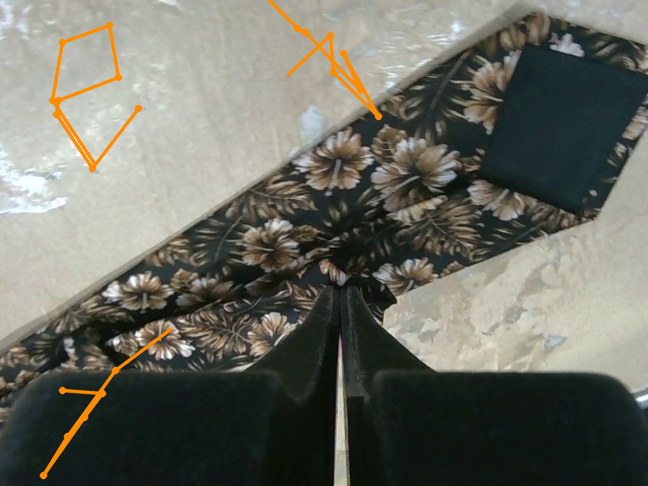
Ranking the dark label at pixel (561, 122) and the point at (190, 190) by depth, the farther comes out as the point at (190, 190).
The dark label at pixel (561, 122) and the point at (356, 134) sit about 2.7 in from each other.
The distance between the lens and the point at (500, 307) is 7.5 in.
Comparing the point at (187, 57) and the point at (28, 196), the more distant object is the point at (28, 196).
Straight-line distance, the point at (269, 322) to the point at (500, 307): 4.0 in.
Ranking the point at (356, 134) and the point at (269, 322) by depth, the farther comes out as the point at (269, 322).
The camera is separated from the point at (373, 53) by 5.4 in.
